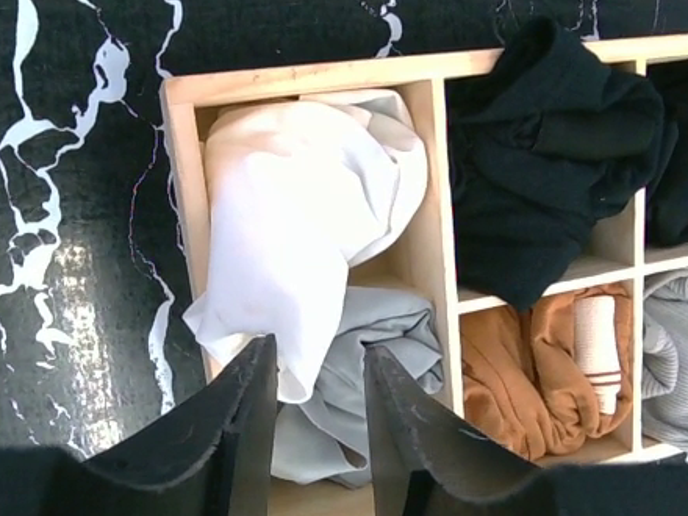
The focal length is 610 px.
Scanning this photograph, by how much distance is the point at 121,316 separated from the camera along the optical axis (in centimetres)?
21.9

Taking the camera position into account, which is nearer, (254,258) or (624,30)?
(254,258)

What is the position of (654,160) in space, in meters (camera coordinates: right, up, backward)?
(0.101, 0.032, -0.200)

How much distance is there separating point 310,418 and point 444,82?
0.384ft

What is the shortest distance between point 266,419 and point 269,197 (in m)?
0.076

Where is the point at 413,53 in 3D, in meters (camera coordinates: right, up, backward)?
(0.026, 0.078, -0.234)

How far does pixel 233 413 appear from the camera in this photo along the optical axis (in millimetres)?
93

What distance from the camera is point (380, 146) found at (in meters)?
0.182

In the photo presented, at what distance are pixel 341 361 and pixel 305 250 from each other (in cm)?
4.2

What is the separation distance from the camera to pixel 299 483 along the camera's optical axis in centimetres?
22.6

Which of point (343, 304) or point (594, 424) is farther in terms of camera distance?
point (594, 424)

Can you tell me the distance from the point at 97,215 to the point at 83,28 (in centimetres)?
6.1

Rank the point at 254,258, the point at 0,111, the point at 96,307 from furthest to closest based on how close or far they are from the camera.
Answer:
the point at 96,307
the point at 0,111
the point at 254,258

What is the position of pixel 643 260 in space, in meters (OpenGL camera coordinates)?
(0.107, -0.001, -0.219)

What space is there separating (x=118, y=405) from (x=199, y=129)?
0.109m

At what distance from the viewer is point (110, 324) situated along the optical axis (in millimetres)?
219

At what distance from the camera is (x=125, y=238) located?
0.215m

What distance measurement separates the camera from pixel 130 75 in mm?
206

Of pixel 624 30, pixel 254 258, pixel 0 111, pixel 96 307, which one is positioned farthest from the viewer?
pixel 624 30

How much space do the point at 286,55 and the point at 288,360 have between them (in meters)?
0.114

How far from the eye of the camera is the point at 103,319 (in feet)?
0.713

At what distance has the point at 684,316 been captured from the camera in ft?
0.778

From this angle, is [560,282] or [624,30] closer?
[560,282]
